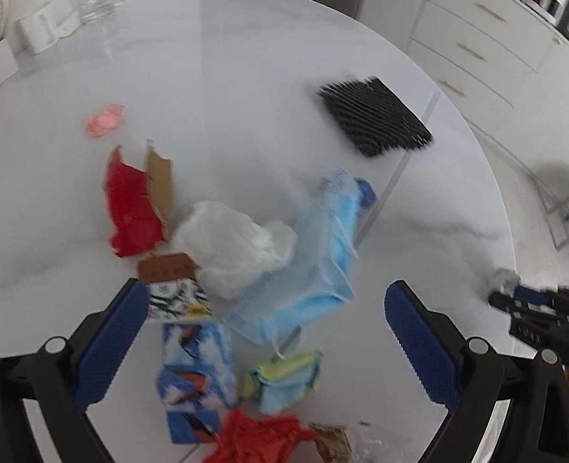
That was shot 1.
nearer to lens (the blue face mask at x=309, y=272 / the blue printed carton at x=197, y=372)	The blue printed carton
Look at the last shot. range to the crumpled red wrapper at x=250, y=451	14.6 cm
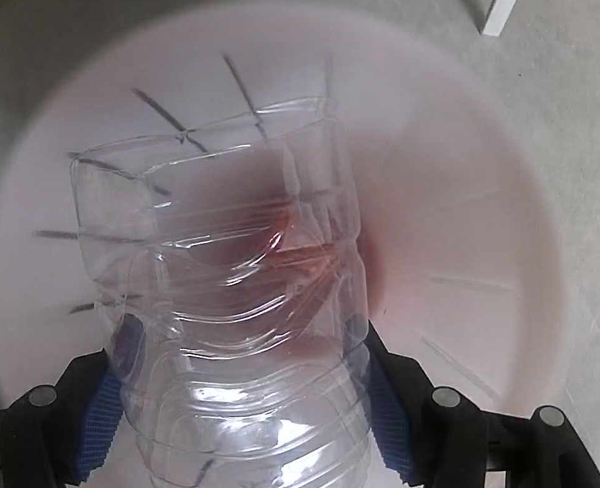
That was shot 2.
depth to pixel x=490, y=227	15.6 cm
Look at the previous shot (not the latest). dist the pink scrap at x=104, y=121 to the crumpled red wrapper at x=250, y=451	35.0 cm
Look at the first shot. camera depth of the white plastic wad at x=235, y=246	23.7 cm
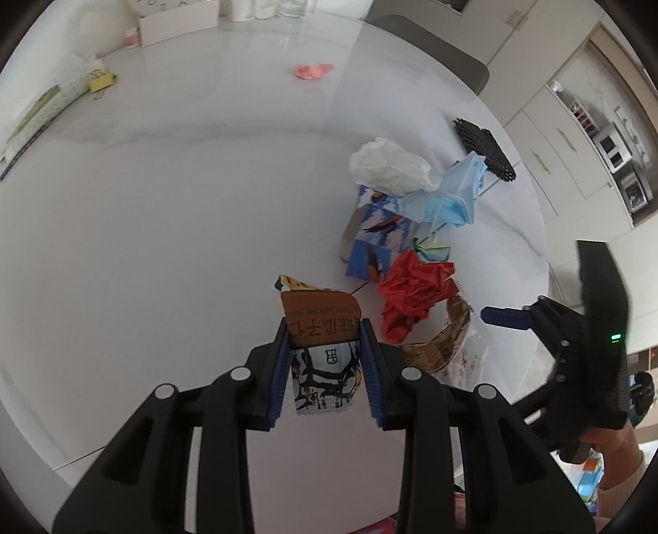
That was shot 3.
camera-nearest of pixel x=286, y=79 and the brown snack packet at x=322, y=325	The brown snack packet at x=322, y=325
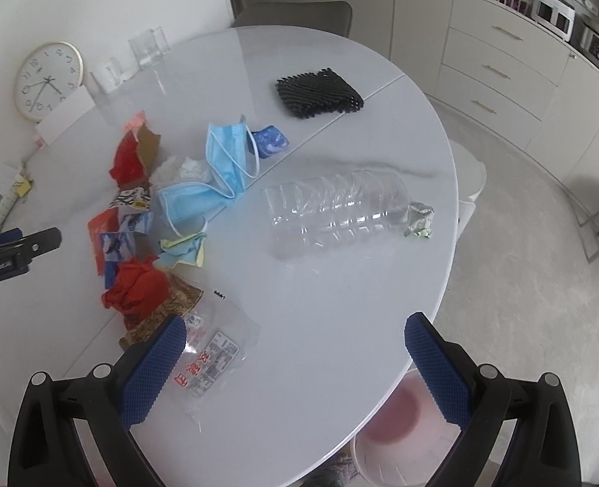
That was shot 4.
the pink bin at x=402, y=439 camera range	45.3 cm
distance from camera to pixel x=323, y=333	21.0 cm
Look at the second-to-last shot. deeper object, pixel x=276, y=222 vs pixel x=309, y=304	Pixel x=276, y=222
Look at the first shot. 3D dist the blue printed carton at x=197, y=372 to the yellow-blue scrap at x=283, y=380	6.1 cm
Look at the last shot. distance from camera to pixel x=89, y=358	20.2 cm
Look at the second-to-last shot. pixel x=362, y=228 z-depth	19.5 cm
